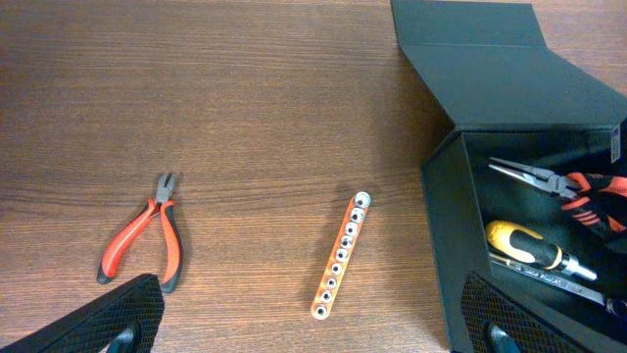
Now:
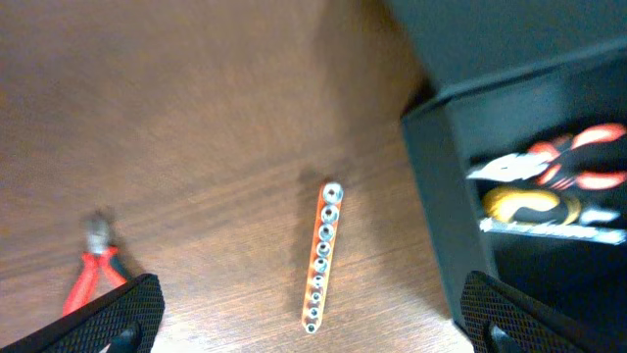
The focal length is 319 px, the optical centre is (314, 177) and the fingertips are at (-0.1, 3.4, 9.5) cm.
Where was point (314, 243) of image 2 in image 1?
[339, 236]
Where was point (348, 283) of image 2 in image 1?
[358, 287]
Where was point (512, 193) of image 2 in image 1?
[509, 227]
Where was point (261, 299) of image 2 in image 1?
[278, 282]
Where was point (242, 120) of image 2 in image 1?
[303, 138]
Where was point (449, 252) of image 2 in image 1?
[451, 265]
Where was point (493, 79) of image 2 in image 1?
[496, 126]
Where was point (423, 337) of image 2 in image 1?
out of view
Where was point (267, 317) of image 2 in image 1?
[280, 300]
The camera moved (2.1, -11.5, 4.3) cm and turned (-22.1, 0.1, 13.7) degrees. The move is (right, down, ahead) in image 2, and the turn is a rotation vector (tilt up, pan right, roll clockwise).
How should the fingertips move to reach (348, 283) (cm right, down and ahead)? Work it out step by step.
In image 1: (358, 287)
Lens distortion: small
Without the rotation = (358, 287) rotated by (22.1, -0.1, -13.7) degrees = (365, 148)
Disparity in y = 148 - 283 = -135 px
Pixels from centre = 148 - 177 = -29 px
Depth = (focal length * move down - pixels from centre * move ahead) / disparity = (319 * (-11.5) - (-29) * 4.3) / (-135) = (-3668.5 - (-124.7)) / (-135) = -3543.8 / (-135) = 26.3 cm
Right of the camera = (x - centre x) * depth / focal length = (348 - 314) * 26.3 / 319 = 2.8 cm
Down from the camera = (y - centre y) * depth / focal length = (283 - 177) * 26.3 / 319 = 8.7 cm
From the fingertips = (right, down, depth) - fingertips = (2.8, 8.7, 26.3) - (-0.1, 3.4, 9.5) = (2.9, 5.3, 16.8) cm
Between the fingers? no
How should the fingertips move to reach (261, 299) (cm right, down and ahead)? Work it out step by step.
In image 1: (278, 282)
Lens distortion: small
Without the rotation = (278, 282) rotated by (22.1, -0.1, -13.7) degrees = (290, 162)
Disparity in y = 162 - 299 = -137 px
Pixels from centre = 162 - 177 = -15 px
Depth = (focal length * move down - pixels from centre * move ahead) / disparity = (319 * (-11.5) - (-15) * 4.3) / (-137) = (-3668.5 - (-64.5)) / (-137) = -3604 / (-137) = 26.3 cm
Right of the camera: about -4.5 cm
Down from the camera: about 10.2 cm
From the fingertips = (right, down, depth) - fingertips = (-4.5, 10.2, 26.3) - (-0.1, 3.4, 9.5) = (-4.4, 6.8, 16.8) cm
Between the fingers? no
